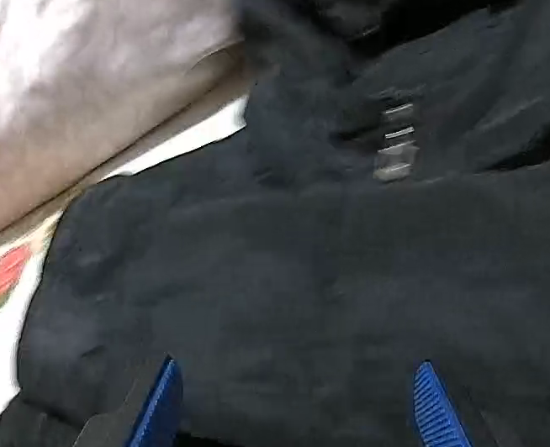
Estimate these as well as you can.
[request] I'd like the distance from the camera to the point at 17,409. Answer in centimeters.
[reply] 27.0
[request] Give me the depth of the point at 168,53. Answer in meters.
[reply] 0.433
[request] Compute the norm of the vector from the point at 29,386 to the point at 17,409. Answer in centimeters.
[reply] 1.7
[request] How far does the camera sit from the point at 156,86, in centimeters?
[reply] 45.0
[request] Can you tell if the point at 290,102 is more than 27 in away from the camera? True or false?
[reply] False.
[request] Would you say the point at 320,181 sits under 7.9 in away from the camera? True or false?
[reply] False.
